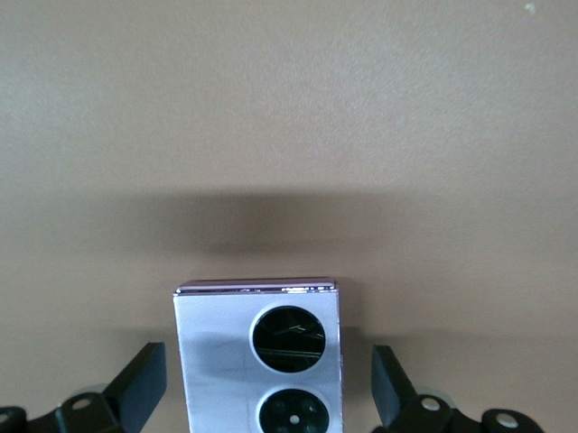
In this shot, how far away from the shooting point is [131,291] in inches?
6.74

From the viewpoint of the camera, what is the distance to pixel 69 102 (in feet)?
0.516

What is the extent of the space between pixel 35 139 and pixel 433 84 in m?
0.180

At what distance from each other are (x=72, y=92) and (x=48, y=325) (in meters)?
0.117

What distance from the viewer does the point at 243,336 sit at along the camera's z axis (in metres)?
0.146

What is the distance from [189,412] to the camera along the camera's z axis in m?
0.154

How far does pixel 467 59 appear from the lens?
0.143 meters

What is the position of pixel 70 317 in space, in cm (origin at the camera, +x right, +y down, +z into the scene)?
(-11.2, 5.0, 17.6)

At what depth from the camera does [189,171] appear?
159mm

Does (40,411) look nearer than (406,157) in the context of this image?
No

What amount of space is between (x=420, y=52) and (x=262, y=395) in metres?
0.159

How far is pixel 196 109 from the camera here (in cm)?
15.4

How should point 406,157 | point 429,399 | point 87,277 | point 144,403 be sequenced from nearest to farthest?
point 429,399 < point 144,403 < point 406,157 < point 87,277

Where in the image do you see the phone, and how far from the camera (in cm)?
(213, 362), 14.9 cm

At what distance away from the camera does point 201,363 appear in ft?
0.491

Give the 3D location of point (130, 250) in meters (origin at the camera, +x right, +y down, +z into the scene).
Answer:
(-0.078, 0.014, 0.168)

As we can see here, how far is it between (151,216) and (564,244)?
7.34 inches

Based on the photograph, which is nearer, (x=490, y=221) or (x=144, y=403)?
(x=144, y=403)
